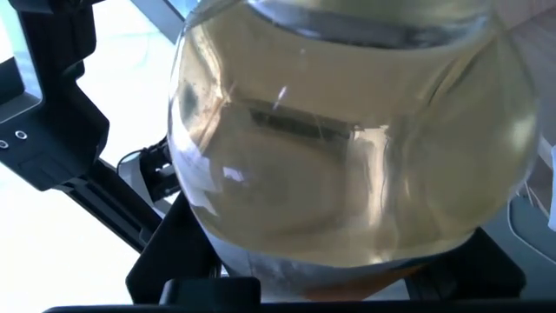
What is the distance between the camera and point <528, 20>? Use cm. Its depth is about 65.9 cm.
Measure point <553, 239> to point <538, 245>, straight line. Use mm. The distance is about 48 mm.
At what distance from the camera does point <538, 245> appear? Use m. Looks like 0.957 m.
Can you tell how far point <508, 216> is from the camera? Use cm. That's 106.3 cm.
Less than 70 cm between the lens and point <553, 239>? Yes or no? No.
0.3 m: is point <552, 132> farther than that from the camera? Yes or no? Yes.
